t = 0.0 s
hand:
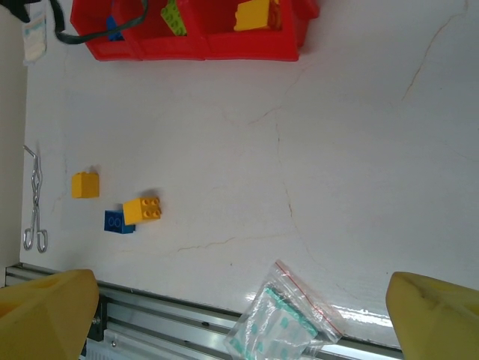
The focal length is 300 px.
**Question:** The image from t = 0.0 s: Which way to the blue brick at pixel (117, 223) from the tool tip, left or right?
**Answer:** left

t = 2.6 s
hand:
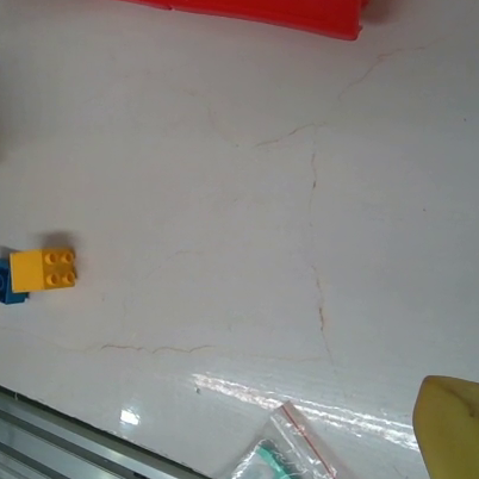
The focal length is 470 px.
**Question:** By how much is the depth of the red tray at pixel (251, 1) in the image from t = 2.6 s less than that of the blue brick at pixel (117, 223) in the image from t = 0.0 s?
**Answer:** 180 millimeters

